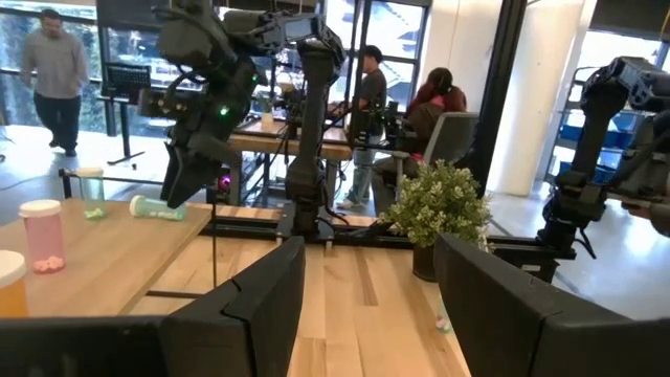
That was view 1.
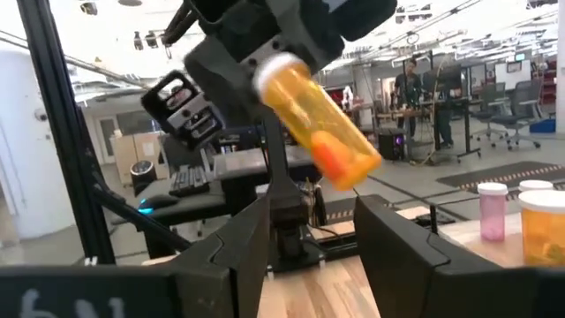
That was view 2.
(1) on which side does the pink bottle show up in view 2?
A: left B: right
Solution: B
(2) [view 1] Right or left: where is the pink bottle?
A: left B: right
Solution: A
